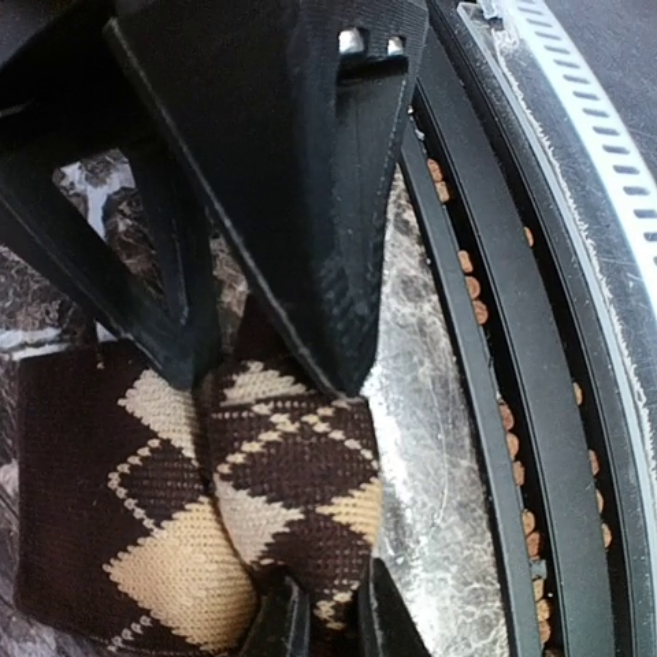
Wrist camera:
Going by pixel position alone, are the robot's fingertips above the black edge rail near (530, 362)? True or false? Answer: false
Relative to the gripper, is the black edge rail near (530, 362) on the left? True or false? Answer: false
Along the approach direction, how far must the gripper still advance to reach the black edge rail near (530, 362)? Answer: 5.8 cm
